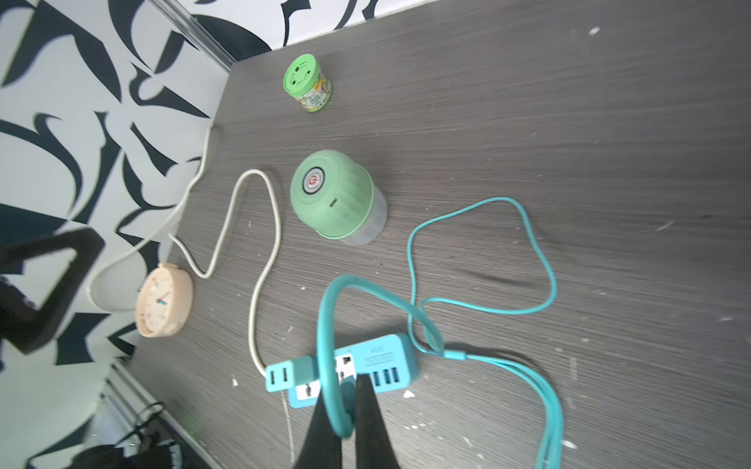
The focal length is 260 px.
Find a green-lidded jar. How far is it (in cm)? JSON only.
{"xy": [337, 199], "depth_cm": 25.7}
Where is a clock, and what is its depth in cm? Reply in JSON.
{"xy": [165, 297], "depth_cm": 50.5}
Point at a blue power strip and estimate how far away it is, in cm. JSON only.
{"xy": [381, 357], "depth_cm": 27.8}
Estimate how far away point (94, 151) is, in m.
0.524
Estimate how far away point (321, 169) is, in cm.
26.9
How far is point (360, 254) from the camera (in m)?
0.356
